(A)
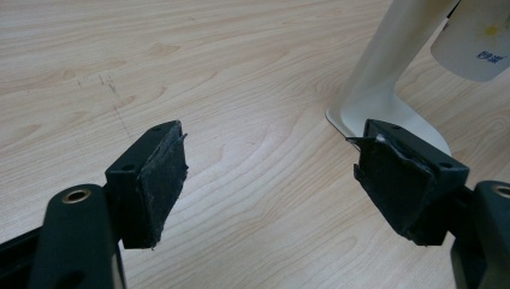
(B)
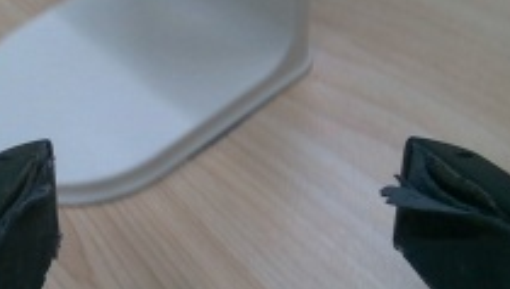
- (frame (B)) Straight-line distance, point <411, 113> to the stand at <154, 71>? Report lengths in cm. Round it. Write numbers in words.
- ten centimetres
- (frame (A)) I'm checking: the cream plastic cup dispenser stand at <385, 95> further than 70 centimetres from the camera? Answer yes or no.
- no
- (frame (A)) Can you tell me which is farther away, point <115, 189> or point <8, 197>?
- point <8, 197>
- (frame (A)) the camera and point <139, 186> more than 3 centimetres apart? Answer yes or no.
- yes
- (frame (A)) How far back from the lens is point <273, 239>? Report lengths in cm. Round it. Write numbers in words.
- twenty centimetres
